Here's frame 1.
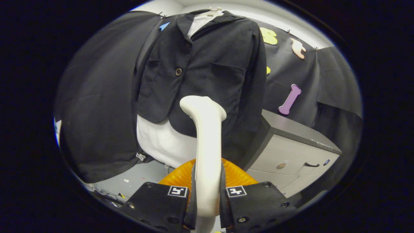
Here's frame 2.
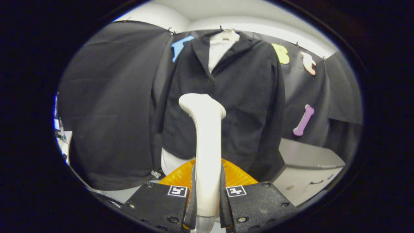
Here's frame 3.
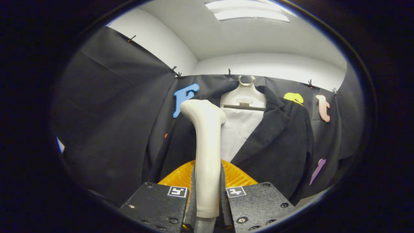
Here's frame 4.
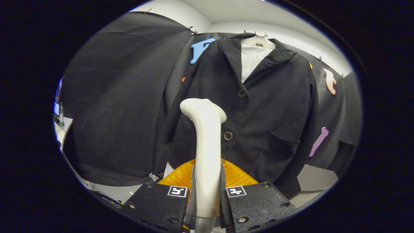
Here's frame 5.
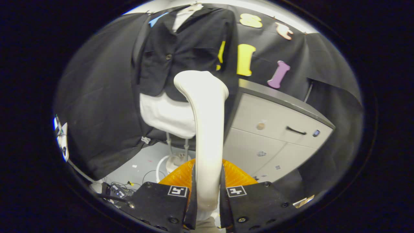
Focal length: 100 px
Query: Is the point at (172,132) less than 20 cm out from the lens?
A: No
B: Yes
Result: A
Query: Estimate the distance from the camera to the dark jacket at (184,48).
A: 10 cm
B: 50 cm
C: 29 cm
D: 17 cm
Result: C
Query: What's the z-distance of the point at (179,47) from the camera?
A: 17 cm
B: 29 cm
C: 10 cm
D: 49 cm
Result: B
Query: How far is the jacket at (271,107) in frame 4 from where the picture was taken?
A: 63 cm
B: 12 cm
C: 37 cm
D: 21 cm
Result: D
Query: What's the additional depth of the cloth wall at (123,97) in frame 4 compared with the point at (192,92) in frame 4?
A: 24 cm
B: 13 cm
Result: A
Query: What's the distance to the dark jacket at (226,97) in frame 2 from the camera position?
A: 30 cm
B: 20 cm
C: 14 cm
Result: A
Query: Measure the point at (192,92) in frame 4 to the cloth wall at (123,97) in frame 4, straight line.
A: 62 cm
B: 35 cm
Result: A
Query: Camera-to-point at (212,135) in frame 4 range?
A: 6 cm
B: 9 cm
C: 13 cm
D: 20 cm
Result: C
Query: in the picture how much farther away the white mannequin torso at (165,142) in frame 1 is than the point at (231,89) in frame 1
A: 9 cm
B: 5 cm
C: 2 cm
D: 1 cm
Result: B
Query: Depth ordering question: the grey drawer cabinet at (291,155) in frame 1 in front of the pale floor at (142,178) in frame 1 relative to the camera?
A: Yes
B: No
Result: A
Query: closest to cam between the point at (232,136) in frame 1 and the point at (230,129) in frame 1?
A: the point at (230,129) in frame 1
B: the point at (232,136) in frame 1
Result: A
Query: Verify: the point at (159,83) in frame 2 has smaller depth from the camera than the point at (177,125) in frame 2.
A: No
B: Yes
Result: A
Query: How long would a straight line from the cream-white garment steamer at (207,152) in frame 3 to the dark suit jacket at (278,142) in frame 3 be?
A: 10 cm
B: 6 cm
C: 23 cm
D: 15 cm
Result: D
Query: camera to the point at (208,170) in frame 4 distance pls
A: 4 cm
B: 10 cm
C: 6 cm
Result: B
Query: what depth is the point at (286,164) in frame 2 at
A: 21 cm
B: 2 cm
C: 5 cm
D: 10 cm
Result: A
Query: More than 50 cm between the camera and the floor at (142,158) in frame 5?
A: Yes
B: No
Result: A
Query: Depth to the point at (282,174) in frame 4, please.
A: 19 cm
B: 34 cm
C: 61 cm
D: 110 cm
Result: A
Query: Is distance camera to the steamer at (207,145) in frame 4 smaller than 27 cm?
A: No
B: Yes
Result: B
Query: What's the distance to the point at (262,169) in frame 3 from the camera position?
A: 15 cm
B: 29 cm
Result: A
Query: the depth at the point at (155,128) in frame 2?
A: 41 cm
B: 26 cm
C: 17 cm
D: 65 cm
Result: A
